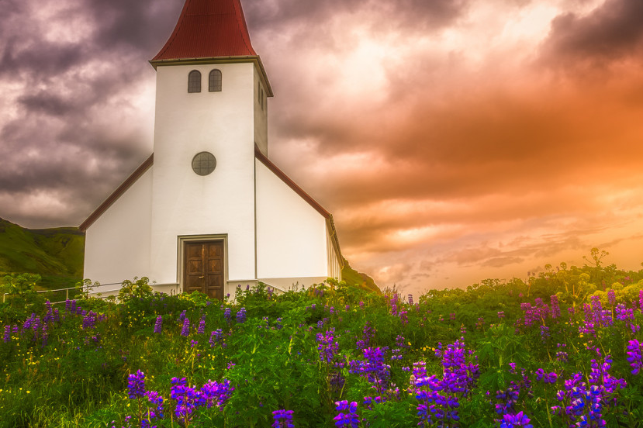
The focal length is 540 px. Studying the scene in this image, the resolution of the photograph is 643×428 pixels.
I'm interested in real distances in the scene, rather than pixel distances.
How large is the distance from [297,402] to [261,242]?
17.9 metres

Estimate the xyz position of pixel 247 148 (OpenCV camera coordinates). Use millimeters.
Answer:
(-2937, -2739, 22418)

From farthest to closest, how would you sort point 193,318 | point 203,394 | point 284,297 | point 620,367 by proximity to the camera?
1. point 284,297
2. point 193,318
3. point 620,367
4. point 203,394

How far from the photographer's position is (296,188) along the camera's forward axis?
2188cm

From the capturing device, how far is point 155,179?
73.7 ft

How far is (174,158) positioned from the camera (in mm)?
22647

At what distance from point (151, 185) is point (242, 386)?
1983 cm

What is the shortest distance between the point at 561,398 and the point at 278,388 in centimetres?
190

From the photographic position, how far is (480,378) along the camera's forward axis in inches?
163

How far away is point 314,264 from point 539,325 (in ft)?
44.5

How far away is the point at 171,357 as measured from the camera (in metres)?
8.18

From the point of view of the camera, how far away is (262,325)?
7437 millimetres

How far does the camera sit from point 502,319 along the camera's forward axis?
9438 millimetres

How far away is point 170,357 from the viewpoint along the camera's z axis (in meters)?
8.19

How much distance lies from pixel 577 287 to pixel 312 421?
8986mm

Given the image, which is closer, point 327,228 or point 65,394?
point 65,394

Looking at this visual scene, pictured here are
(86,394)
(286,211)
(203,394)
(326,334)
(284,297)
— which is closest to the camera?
(203,394)

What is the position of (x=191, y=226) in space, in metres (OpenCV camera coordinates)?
(-4.91, 0.40, 21.83)

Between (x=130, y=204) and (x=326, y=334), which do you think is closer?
(x=326, y=334)

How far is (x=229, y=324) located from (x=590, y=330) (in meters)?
6.51

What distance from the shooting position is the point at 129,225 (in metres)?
22.5

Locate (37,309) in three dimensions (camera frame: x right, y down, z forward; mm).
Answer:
(-5844, 1947, 12279)

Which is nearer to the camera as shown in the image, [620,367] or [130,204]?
[620,367]
